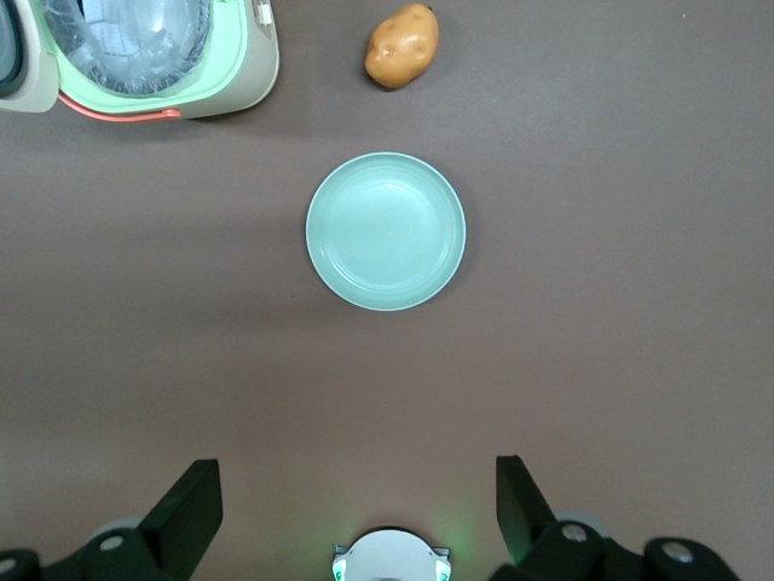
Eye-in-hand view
Operator: For a two-finger grasp, how wide is the pale green plate? Round it.
Robot: My estimate is 20 centimetres.
Operator: Judging from the image, how far is the cooker at (159,62) from the brown potato at (402,46)? Round it.
Robot: It comes to 24 centimetres.
Operator: Work out how far the brown potato is from the camera's viewpoint. Round it.
Robot: Approximately 49 centimetres.
Operator: What is the distance between the camera and the pale green plate? Round it.
Robot: Looks like 60 centimetres.
